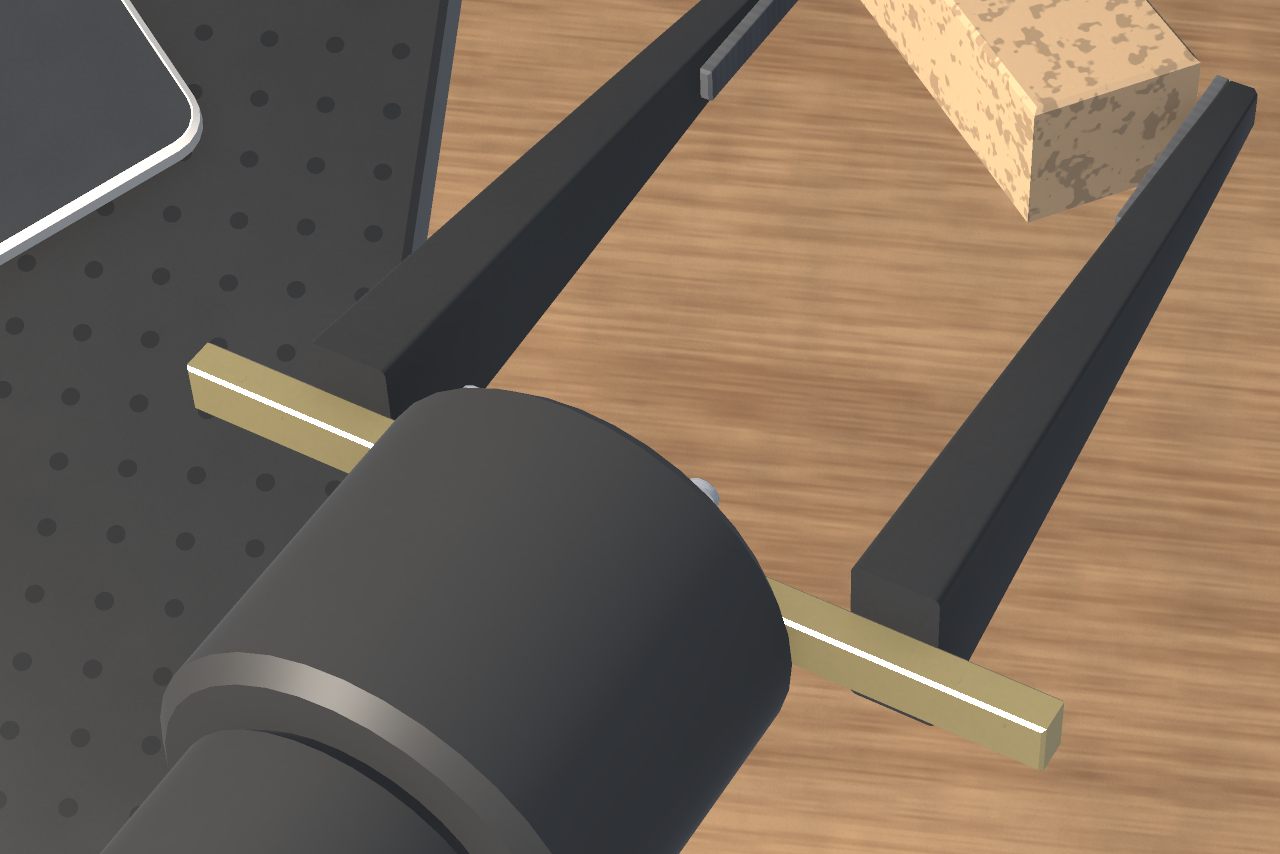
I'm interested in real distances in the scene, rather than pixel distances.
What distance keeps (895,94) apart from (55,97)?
1090 millimetres

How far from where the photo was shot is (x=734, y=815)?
172.0 centimetres

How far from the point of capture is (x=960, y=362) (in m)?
1.806

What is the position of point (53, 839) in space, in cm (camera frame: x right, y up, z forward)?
(-13.5, -9.5, 76.0)

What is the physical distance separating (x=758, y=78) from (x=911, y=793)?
42.1 centimetres

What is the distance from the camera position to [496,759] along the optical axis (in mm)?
385

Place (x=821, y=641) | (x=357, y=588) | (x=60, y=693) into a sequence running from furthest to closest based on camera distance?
(x=60, y=693), (x=821, y=641), (x=357, y=588)

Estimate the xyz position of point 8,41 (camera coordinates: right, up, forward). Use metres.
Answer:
(-0.157, 0.096, 0.822)

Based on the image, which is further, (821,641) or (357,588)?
(821,641)

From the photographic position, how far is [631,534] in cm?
40.6

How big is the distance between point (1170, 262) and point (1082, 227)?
4.497ft

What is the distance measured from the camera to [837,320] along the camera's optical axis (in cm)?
181.5

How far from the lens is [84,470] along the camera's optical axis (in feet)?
2.596

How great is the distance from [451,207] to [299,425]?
1.393m

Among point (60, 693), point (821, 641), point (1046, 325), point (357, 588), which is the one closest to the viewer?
point (357, 588)

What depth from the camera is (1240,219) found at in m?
1.833

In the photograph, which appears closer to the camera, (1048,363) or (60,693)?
(1048,363)

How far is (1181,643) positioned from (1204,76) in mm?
334

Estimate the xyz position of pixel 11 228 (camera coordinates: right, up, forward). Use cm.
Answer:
(-15.3, 4.8, 80.5)

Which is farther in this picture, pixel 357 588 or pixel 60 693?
pixel 60 693

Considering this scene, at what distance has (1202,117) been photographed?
489 mm

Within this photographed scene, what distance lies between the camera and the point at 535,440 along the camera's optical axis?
1.350 ft

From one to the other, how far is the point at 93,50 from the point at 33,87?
0.057 ft
